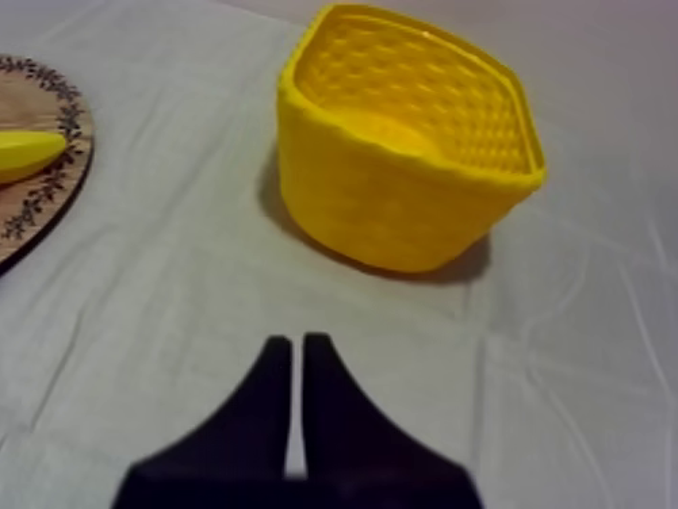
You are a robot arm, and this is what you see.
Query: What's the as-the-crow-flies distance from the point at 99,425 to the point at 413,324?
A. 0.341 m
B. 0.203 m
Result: B
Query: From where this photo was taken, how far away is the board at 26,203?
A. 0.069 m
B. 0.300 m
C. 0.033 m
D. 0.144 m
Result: B
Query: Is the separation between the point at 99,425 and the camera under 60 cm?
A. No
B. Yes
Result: B
